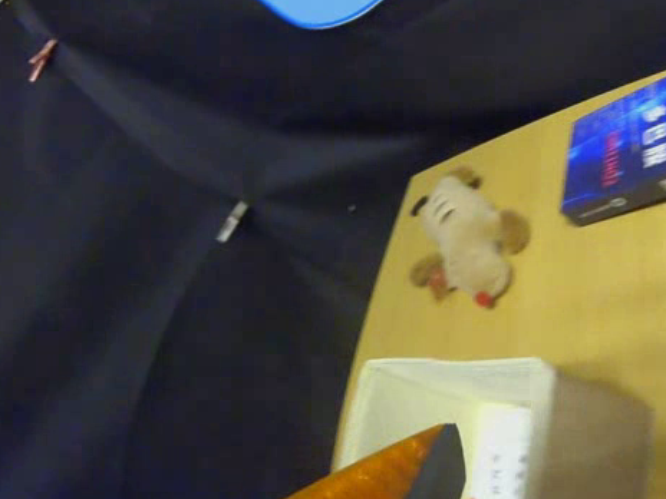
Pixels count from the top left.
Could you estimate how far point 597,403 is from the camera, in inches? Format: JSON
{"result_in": 10.0}
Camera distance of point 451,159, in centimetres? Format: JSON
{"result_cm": 85.7}
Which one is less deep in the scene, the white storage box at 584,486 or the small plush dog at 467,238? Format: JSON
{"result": "white storage box"}
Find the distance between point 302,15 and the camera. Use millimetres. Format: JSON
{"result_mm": 729}
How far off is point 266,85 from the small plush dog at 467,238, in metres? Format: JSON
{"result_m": 0.590}
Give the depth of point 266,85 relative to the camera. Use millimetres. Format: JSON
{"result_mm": 906}
